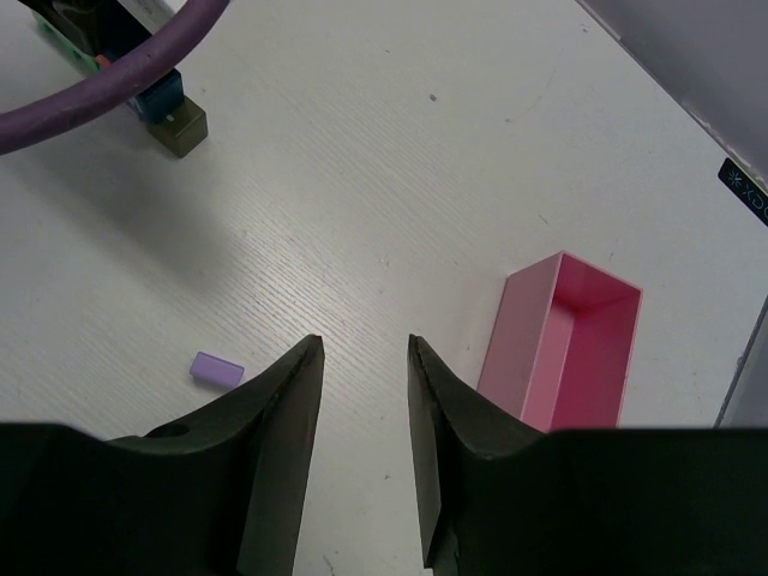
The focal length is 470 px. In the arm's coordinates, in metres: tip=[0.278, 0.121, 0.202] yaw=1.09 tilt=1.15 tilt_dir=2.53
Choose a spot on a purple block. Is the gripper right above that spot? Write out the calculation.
Purple block: pixel (209, 369)
Spot straight below the gripper: (295, 382)
Gap right in the picture ~ -0.055 m
Gap up in the picture ~ 0.004 m
Picture right, in the arm's axes = (cos(yaw), sin(yaw)) = (cos(1.09), sin(1.09)) = (0.462, 0.887)
Picture up, in the arm's axes = (-sin(yaw), cos(yaw)) = (-0.887, 0.462)
Move = gap right * picture right + gap up * picture up = -0.055 * (0.462, 0.887) + 0.004 * (-0.887, 0.462) = (-0.029, -0.047) m
Target = tip + move = (0.278, 0.121) + (-0.029, -0.047) = (0.249, 0.074) m
Distance to move = sqrt((-0.029)**2 + (-0.047)**2) = 0.055 m
Lined up (within 0.02 m)? 0.055 >= 0.02, so no
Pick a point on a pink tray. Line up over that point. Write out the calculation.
Pink tray: pixel (556, 366)
Spot straight below the gripper: (295, 382)
Gap right in the picture ~ 0.212 m
Gap up in the picture ~ 0.018 m
Picture right, in the arm's axes = (cos(yaw), sin(yaw)) = (cos(1.09), sin(1.09)) = (0.462, 0.887)
Picture up, in the arm's axes = (-sin(yaw), cos(yaw)) = (-0.887, 0.462)
Move = gap right * picture right + gap up * picture up = 0.212 * (0.462, 0.887) + 0.018 * (-0.887, 0.462) = (0.082, 0.196) m
Target = tip + move = (0.278, 0.121) + (0.082, 0.196) = (0.360, 0.317) m
Distance to move = sqrt(0.082**2 + 0.196**2) = 0.212 m
Already lined up (within 0.02 m)? 0.212 >= 0.02, so no
